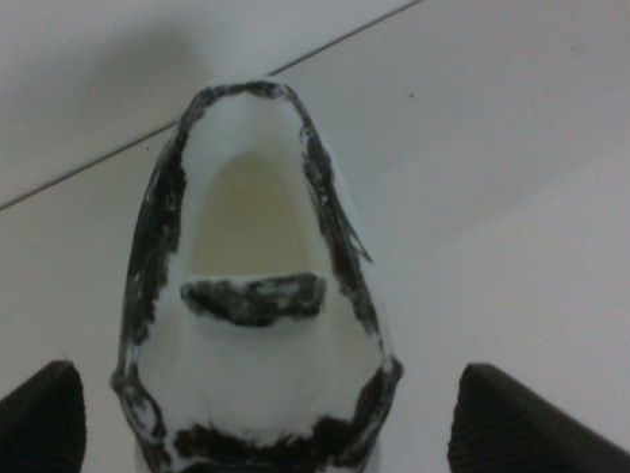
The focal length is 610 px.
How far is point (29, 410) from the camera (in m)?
0.093
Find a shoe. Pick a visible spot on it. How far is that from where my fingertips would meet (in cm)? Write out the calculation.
Where the fingertips would meet: pixel (268, 404), depth ≈ 11.9 cm
Shoe: pixel (256, 292), depth ≈ 9.9 cm
Forward = object depth − fingertip depth = 9.9 − 11.9 = -2.0 cm
Right of the fingertips ≈ -0.3 cm
Down from the fingertips ≈ -2.3 cm
Total distance = √(forward² + right² + down²) = √((-2.0)² + (-0.3)² + (-2.3)²) = 3.1 cm
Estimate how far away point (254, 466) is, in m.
0.098
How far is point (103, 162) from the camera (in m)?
0.198
